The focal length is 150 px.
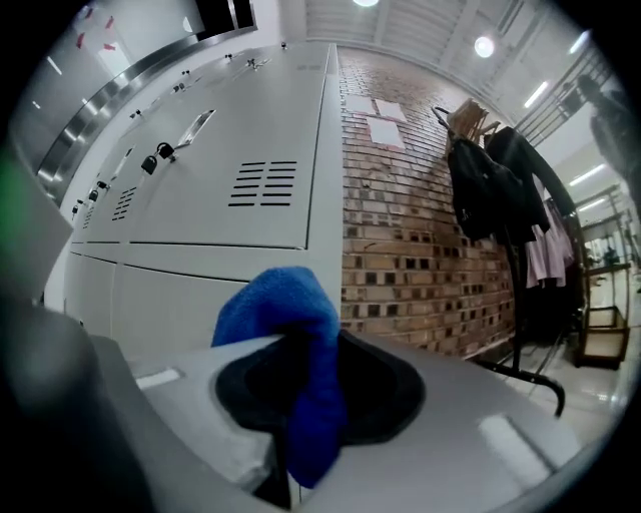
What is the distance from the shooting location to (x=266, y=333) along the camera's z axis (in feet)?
0.27

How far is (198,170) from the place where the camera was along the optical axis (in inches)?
5.87

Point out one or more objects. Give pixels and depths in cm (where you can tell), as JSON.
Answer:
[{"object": "blue cloth", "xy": [319, 401]}, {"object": "brick wall", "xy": [410, 239], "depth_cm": 59.7}]

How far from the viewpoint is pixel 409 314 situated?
0.53 metres

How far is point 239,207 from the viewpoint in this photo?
0.14 metres

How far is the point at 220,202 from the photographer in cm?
13.8

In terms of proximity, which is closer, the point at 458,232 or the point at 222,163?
the point at 222,163

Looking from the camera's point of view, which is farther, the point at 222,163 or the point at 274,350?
the point at 222,163

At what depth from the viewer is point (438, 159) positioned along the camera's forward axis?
745mm

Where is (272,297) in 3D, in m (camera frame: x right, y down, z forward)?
(-0.028, 0.024, 0.084)

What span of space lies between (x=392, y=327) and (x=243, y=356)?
0.60 meters

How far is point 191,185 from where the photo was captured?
0.14 m

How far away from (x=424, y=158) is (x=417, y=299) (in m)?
0.83

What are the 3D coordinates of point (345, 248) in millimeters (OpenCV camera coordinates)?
(90, -24, 578)

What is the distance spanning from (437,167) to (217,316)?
117.2cm

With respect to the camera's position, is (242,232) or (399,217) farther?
(399,217)

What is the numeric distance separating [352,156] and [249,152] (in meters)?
0.70

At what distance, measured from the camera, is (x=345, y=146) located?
2.330 ft
